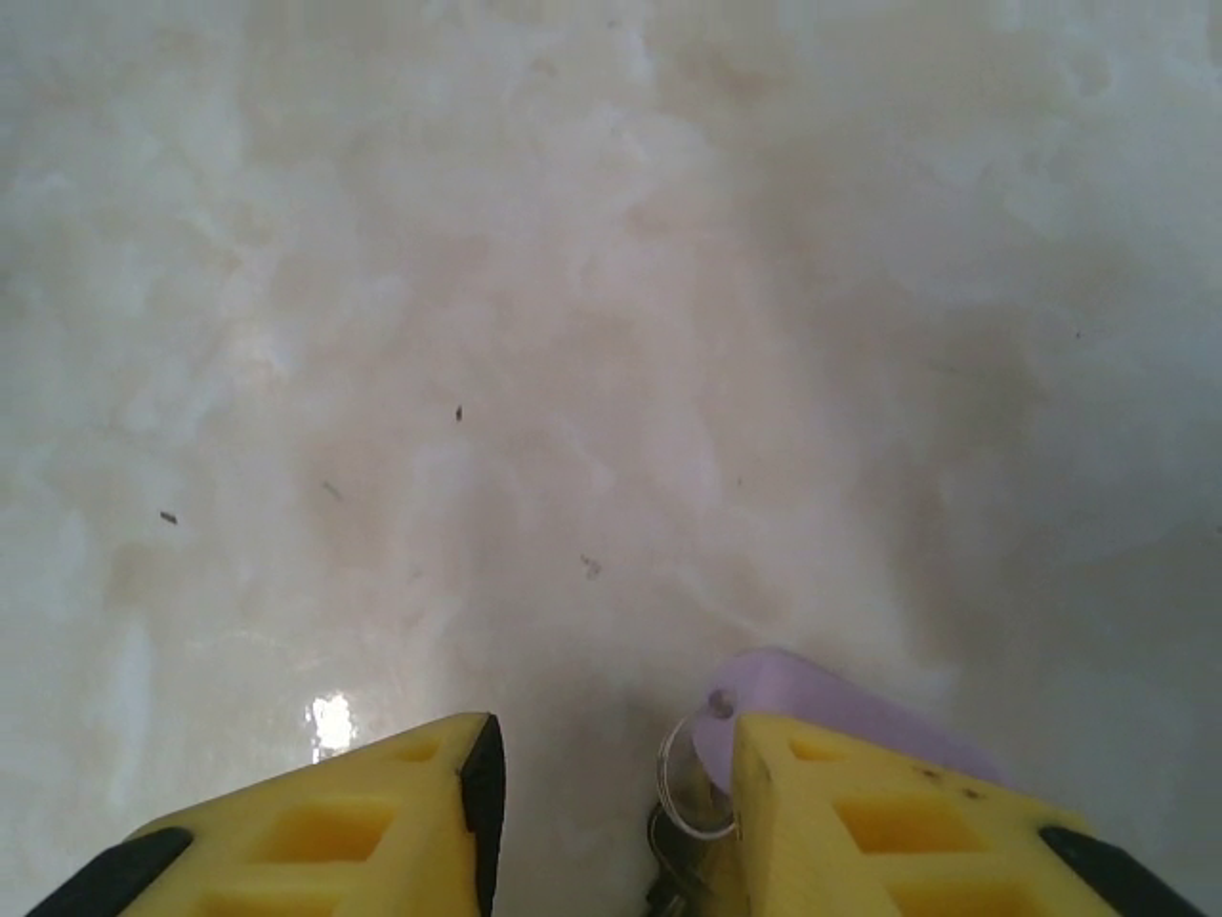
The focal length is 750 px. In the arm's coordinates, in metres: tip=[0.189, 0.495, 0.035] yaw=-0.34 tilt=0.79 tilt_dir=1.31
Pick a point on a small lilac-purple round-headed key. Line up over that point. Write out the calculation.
Small lilac-purple round-headed key: pixel (783, 682)
Going straight down, the gripper lands at: (626, 746)
Offset right in the picture ≈ 0.024 m
Offset up in the picture ≈ 0.010 m
Picture right, in the arm's axes = (cos(yaw), sin(yaw)) = (cos(-0.34), sin(-0.34)) = (0.943, -0.333)
Picture up, in the arm's axes = (-sin(yaw), cos(yaw)) = (0.333, 0.943)
Move = offset right × picture right + offset up × picture up = 0.024 × (0.943, -0.333) + 0.010 × (0.333, 0.943) = (0.026, 0.001) m
Goal = tip + move = (0.189, 0.495) + (0.026, 0.001) = (0.215, 0.496) m
Distance to move = √(0.026² + 0.001²) = 0.026 m
Lined up to begin with (within 0.02 m)? 0.026 ≥ 0.02, so no
